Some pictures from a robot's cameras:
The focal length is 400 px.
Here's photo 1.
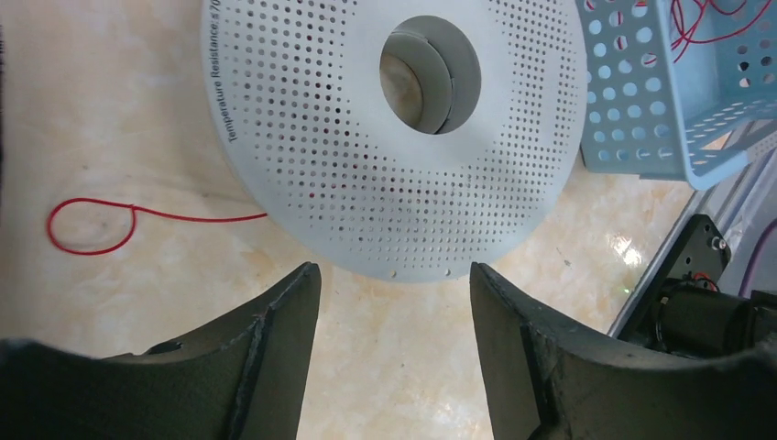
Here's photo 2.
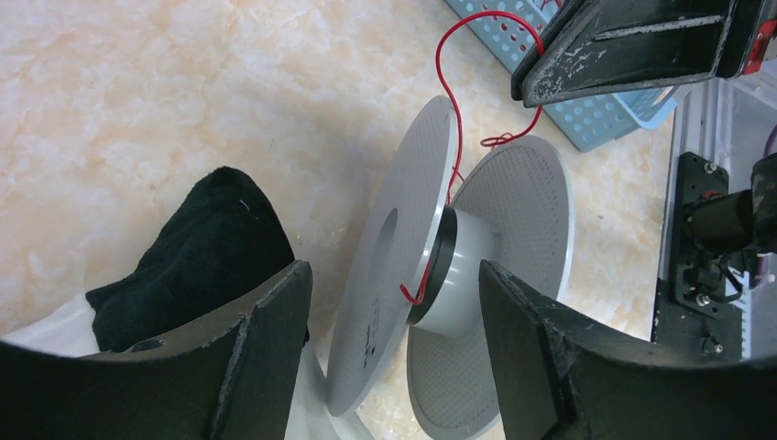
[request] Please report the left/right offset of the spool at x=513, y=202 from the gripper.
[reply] 7.0 cm to the right.
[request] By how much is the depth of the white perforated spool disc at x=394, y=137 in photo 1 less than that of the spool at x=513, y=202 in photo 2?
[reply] 5.4 cm.
